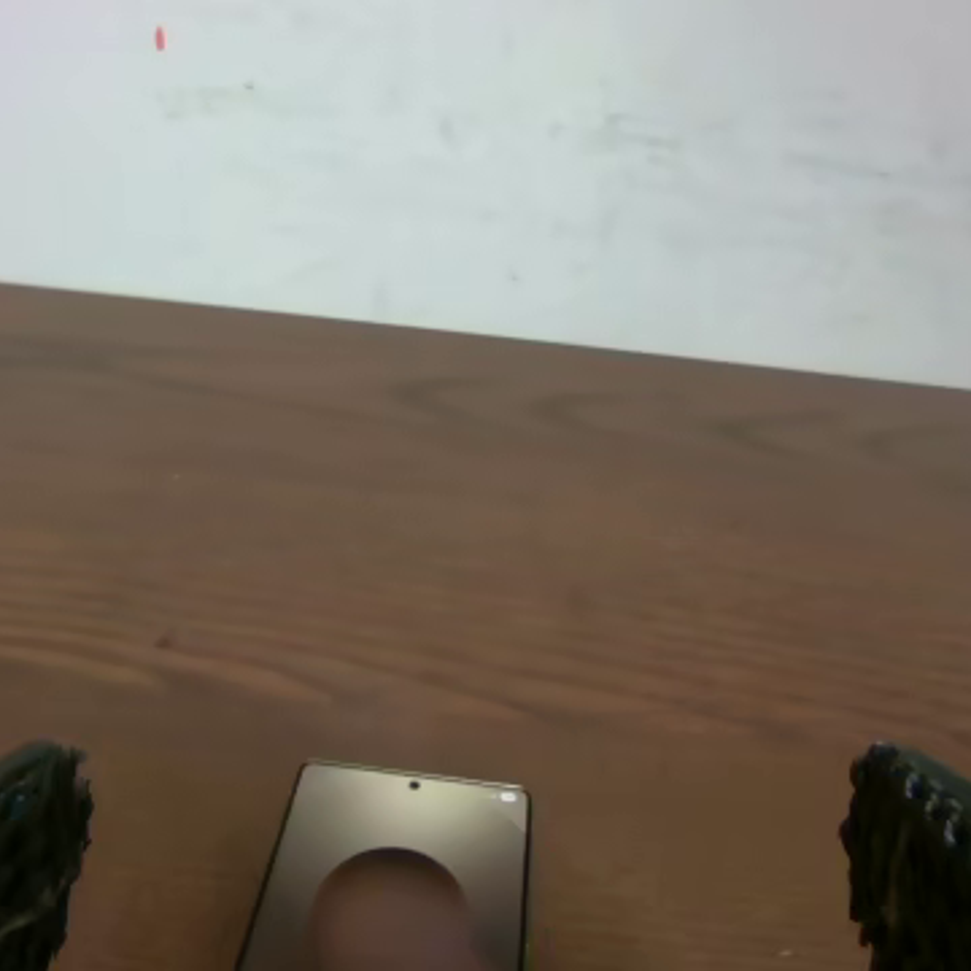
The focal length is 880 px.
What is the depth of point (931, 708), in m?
0.348
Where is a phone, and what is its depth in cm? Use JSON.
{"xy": [395, 891], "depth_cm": 25.7}
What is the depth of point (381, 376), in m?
0.542
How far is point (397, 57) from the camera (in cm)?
51.7
